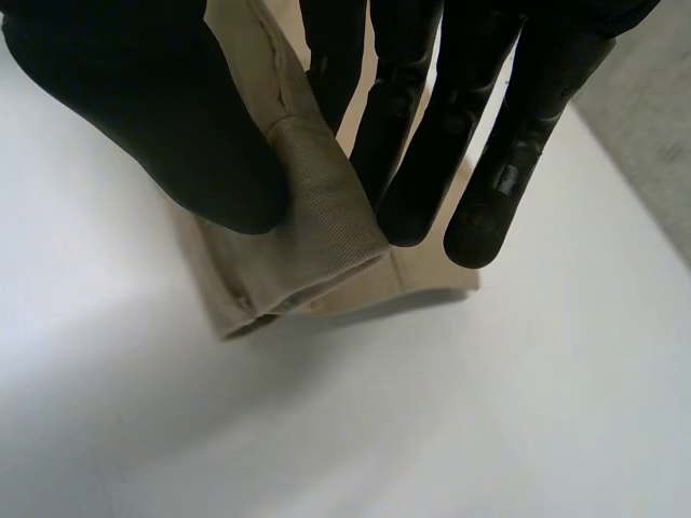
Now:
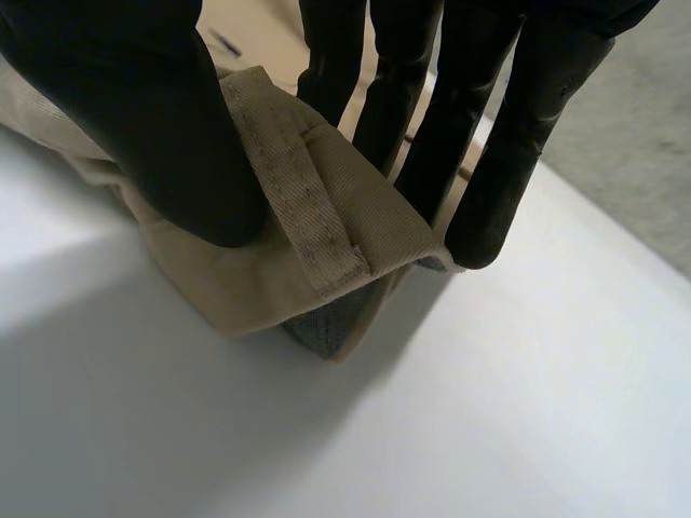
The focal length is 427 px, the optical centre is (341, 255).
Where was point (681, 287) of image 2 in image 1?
out of view
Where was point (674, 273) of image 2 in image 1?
out of view
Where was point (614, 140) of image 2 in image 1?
out of view
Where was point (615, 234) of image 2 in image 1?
out of view
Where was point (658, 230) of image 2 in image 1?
out of view
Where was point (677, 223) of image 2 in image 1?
out of view
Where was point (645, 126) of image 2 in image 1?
out of view
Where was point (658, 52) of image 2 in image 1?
out of view
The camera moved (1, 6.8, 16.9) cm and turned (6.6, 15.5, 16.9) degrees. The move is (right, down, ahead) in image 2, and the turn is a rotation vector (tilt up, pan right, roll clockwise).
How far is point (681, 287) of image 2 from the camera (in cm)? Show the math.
In image 1: out of view, so can't triangulate
Estimated depth ≈ 55.5 cm
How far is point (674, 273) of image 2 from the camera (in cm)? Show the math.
In image 1: out of view, so can't triangulate
Estimated depth ≈ 57.2 cm
